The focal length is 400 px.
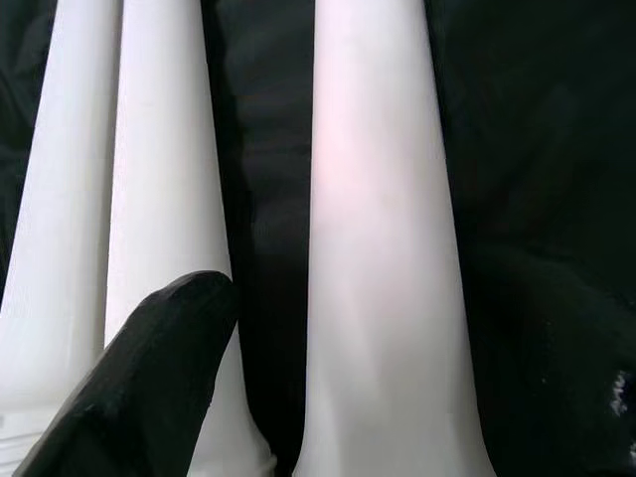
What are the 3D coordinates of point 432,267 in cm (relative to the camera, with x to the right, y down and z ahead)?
(2.6, 0.8, 9.2)

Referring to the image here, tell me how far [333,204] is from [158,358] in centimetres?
5.3

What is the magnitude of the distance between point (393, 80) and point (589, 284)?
67mm

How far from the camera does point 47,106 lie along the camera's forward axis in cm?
13.9

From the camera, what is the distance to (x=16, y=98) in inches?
7.07

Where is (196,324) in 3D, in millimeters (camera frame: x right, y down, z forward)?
(-23, 17, 75)

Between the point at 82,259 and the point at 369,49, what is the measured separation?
0.101 m

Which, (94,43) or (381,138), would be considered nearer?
(381,138)

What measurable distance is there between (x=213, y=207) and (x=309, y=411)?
0.066 meters

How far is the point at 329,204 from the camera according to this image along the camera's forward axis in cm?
9.9

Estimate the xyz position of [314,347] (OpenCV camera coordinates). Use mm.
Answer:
(-1, 26, 91)

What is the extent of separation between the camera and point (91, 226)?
0.121 meters

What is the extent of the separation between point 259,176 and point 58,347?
3.02 inches

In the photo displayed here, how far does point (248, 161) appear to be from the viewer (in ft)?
0.466

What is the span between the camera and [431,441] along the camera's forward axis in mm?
80

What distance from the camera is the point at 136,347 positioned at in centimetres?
6.2

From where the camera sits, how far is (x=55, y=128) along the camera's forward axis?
13.4 cm

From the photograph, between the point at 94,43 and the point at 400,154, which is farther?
the point at 94,43

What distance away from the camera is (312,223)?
10.2 cm
